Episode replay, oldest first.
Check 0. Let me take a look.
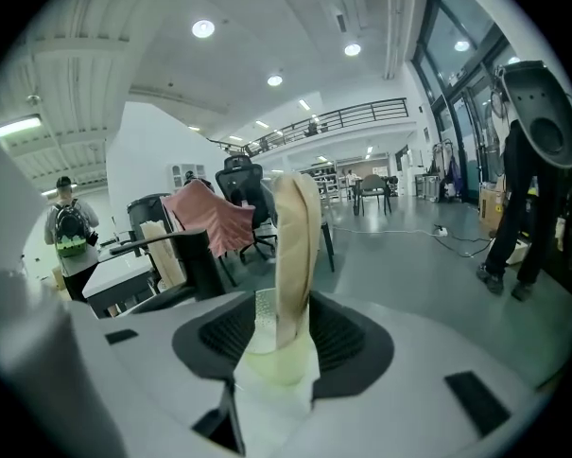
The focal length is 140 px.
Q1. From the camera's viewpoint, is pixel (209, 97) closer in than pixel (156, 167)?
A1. nope

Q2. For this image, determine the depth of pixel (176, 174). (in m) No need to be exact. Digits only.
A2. 2.6

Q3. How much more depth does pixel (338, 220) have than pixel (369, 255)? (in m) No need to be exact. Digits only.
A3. 1.4

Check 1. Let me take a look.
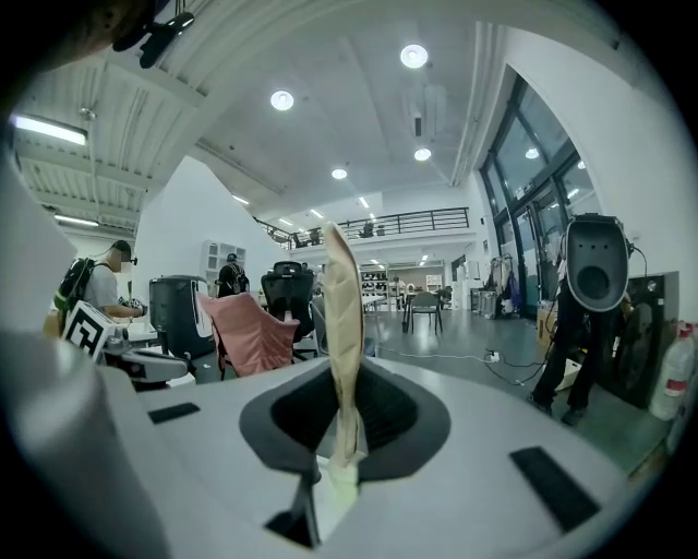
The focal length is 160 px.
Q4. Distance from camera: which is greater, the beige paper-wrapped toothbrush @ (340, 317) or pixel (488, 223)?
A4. pixel (488, 223)

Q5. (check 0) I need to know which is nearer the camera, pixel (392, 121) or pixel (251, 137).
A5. pixel (392, 121)

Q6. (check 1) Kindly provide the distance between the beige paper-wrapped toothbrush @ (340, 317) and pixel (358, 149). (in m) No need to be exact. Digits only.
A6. 6.3

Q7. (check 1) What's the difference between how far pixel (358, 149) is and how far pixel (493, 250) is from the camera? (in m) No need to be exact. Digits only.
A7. 1.0

